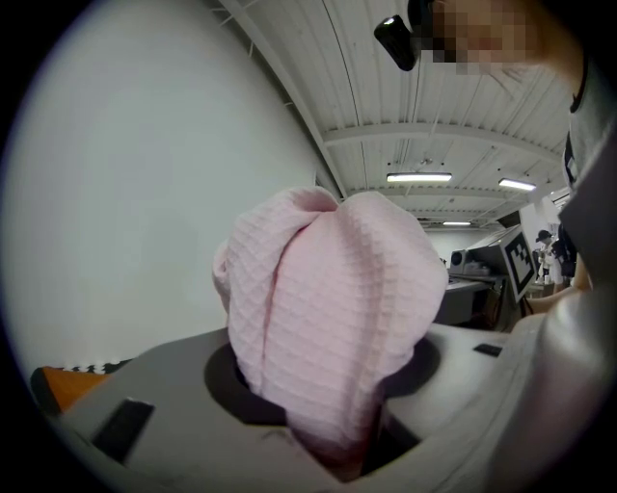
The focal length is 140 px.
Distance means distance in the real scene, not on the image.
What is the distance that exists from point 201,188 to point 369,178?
3090 mm

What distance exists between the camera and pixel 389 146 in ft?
6.408

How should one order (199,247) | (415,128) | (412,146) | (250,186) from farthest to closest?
(412,146)
(415,128)
(250,186)
(199,247)

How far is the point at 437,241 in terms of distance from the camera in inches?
146.68

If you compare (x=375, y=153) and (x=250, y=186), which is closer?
(x=250, y=186)

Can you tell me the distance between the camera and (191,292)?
577mm

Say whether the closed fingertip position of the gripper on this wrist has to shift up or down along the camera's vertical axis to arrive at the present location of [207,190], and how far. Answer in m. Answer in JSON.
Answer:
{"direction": "up", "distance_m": 0.375}

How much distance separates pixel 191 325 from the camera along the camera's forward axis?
538mm

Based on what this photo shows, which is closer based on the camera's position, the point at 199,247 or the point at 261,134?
the point at 199,247

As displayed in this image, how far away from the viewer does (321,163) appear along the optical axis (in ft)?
7.760

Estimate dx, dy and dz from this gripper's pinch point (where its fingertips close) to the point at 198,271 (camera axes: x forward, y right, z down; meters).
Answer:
(0.515, -0.596, 0.082)

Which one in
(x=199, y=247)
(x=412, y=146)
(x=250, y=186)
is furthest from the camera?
(x=412, y=146)

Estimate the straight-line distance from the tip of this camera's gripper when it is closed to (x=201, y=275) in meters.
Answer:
0.796

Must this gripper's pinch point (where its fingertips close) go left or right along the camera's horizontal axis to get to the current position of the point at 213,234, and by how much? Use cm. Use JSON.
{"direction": "left", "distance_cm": 57.1}

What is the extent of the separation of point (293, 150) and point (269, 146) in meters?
0.492

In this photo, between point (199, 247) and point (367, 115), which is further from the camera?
point (367, 115)

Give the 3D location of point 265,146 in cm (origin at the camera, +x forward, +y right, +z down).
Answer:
(120.1, -45.3, -93.8)

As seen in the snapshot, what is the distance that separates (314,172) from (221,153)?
154.7 cm

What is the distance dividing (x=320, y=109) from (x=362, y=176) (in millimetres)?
1678

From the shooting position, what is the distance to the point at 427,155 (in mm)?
1959

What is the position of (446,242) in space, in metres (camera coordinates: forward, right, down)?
(3.597, 4.171, -0.079)

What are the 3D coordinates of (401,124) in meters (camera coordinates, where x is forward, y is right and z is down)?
(1.498, 1.236, -1.684)

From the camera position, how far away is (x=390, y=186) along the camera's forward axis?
3.065 m

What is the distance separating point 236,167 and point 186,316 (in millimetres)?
996

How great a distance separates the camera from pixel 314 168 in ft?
6.999

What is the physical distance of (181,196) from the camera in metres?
0.572

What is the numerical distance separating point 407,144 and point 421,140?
25.1cm
